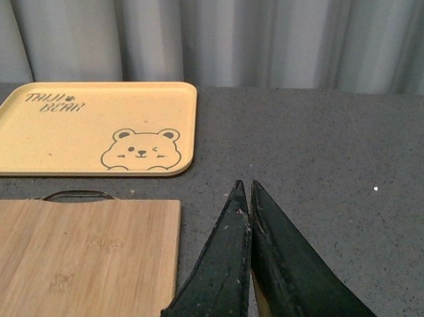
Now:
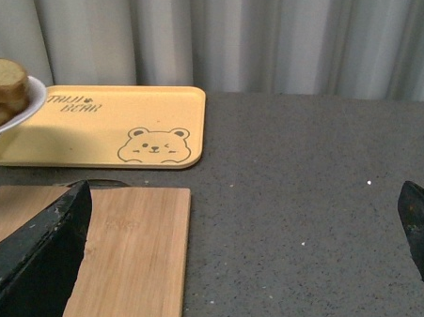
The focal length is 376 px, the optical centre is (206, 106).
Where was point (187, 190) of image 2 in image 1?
[177, 202]
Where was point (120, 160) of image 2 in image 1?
[104, 167]
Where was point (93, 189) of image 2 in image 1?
[72, 203]
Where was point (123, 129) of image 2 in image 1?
[107, 131]
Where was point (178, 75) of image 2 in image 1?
[167, 69]
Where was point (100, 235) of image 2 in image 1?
[78, 258]
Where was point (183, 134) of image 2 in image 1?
[173, 136]
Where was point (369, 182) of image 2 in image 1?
[375, 188]
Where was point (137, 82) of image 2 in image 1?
[123, 76]
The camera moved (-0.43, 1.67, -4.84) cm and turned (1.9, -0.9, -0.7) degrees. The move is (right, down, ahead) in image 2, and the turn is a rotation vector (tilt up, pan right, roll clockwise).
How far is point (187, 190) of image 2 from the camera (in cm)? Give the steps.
Match in image 1: (177, 202)
Lens distortion: small
Corrected for the turn = (177, 202) rotated by (-1.9, 0.9, 0.7) degrees = (181, 215)
Disparity in y = 215 - 190 = 25 px
Pixels from centre = 215 - 106 = 109 px
Depth = (focal length * move down - pixels from centre * move ahead) / disparity = (376 * 1.67 - 109 * (-4.84)) / 25 = (627.92 - (-527.56)) / 25 = 1155.48 / 25 = 46.2 cm
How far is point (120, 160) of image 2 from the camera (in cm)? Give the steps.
Match in image 1: (104, 167)
Lens distortion: small
Corrected for the turn = (104, 167) rotated by (-1.9, 0.9, 0.7) degrees = (109, 178)
Disparity in y = 178 - 160 = 18 px
Pixels from centre = 178 - 106 = 72 px
Depth = (focal length * move down - pixels from centre * move ahead) / disparity = (376 * 1.67 - 72 * (-4.84)) / 18 = (627.92 - (-348.48)) / 18 = 976.4 / 18 = 54.2 cm
